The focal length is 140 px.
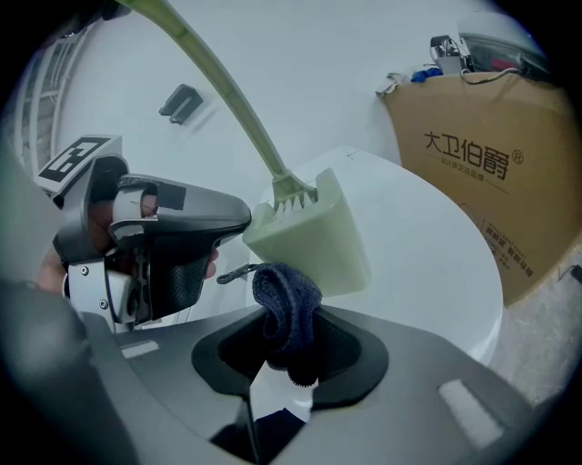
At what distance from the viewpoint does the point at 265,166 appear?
2.049 ft

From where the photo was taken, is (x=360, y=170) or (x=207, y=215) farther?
(x=360, y=170)

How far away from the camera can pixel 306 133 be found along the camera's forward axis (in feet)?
1.747

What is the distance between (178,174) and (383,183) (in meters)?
0.922

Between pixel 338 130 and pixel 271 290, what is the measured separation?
2.337ft

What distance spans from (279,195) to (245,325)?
0.348 ft

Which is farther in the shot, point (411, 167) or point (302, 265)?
point (411, 167)

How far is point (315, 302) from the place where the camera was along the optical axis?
95 millimetres

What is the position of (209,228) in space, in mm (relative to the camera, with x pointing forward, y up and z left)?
(92, 5, 60)

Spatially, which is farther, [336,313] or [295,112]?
[295,112]

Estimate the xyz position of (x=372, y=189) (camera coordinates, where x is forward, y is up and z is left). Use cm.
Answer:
(23.4, 8.9, -15.6)

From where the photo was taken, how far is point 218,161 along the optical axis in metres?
0.590

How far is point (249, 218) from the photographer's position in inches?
4.85

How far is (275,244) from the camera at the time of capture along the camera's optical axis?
98mm

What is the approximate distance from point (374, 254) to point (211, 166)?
77.7 centimetres

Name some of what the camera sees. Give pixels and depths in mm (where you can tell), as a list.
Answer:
- pale green toilet brush (309,239): 89 mm
- brown cardboard box (482,173)
- bunched dark blue cloth (285,305): 90 mm

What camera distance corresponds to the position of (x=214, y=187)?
673mm

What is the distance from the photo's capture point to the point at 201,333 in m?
0.050
